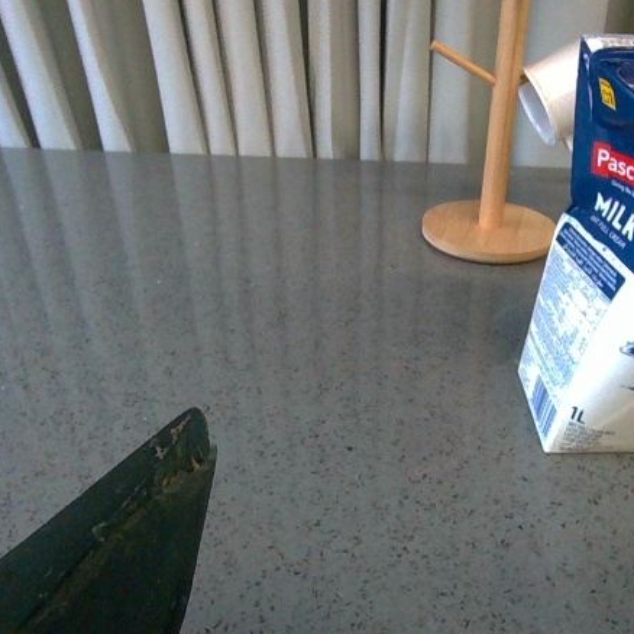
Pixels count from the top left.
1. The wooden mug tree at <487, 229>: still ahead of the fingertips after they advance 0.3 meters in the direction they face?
Yes
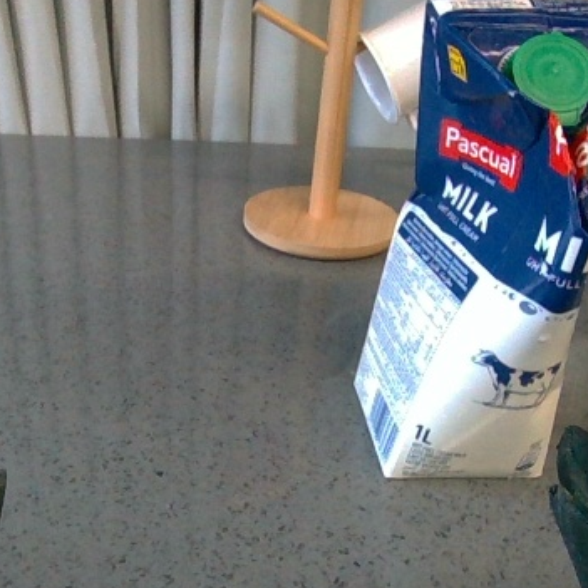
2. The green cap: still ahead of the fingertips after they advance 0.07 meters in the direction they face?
Yes
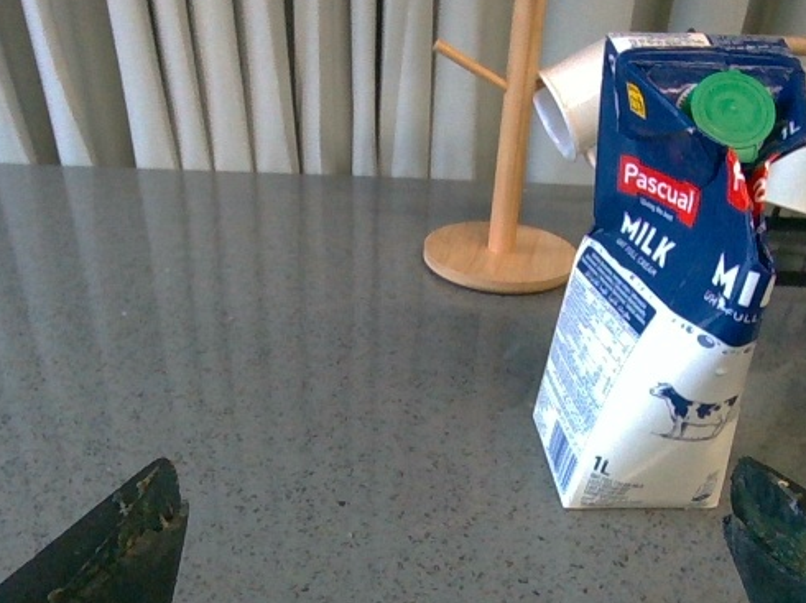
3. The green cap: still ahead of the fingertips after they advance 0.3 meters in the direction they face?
No
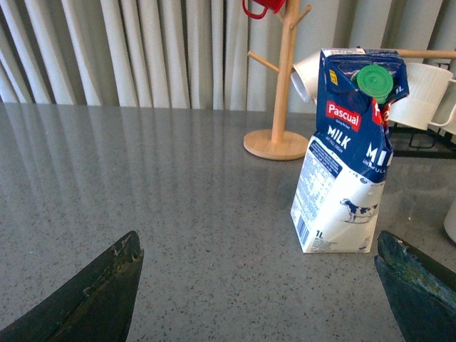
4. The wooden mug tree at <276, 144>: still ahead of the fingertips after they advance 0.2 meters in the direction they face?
Yes
